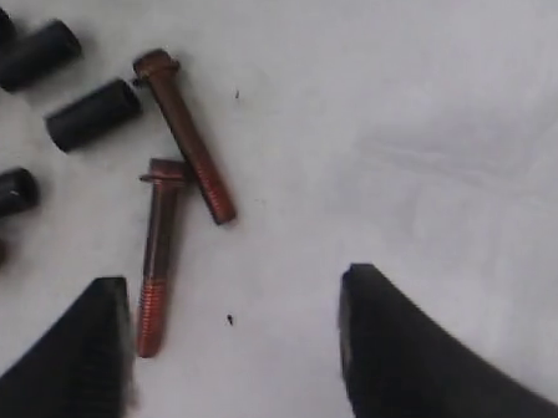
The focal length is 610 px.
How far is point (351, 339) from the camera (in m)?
0.110
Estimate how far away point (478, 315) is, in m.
0.265
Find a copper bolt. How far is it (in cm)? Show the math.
Location: (167, 176)
Opposite edges: (138, 353), (166, 161)
Apparent span = sqrt((166 - 138)^2 + (353 - 161)^2) = 194 px
Physical span ≈ 9.6 cm
Depth = focal length * physical span / apparent span = 610 * 9.6 / 194 = 30.2 cm
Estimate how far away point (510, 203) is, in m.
0.278
